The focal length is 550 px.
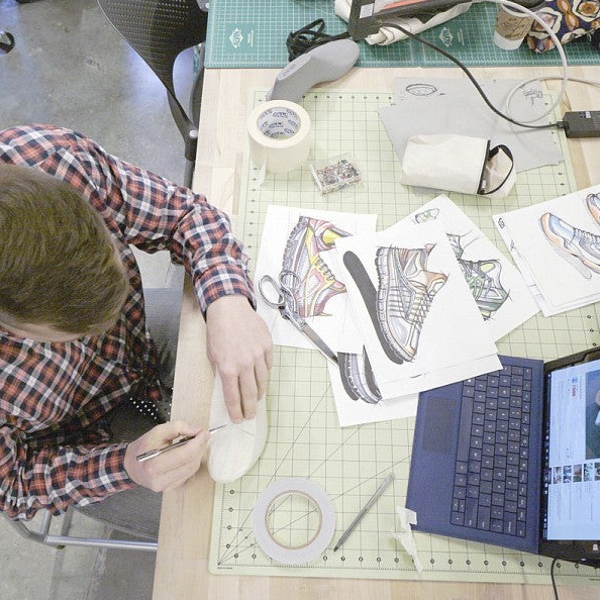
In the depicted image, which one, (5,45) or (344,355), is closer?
(344,355)

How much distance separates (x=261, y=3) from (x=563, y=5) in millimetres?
645

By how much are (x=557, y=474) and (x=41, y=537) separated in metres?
0.98

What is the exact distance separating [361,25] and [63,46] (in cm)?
166

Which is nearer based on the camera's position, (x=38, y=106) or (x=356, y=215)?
(x=356, y=215)

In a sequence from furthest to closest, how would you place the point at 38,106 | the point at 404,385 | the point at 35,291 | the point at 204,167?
1. the point at 38,106
2. the point at 204,167
3. the point at 404,385
4. the point at 35,291

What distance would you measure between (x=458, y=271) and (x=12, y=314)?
0.69 meters

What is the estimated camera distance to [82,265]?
0.60 metres

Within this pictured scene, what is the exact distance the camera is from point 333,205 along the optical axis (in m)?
1.02

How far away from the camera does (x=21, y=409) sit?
80 cm

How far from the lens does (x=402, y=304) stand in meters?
0.92

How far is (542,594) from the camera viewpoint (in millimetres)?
756

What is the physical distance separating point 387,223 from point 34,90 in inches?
72.0

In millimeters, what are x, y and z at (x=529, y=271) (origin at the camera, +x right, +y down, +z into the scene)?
(401, -50, 958)

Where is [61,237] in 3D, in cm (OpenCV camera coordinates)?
(-26, -7, 59)

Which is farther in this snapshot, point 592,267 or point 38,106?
point 38,106

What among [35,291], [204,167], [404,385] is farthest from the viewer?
[204,167]

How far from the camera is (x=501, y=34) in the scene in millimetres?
1167

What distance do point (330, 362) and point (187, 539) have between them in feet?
1.10

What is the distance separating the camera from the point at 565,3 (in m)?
1.14

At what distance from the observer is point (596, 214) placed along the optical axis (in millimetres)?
1000

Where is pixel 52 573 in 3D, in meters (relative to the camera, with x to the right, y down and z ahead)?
(-0.67, 0.74, 1.50)

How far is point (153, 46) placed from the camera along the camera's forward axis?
123 centimetres
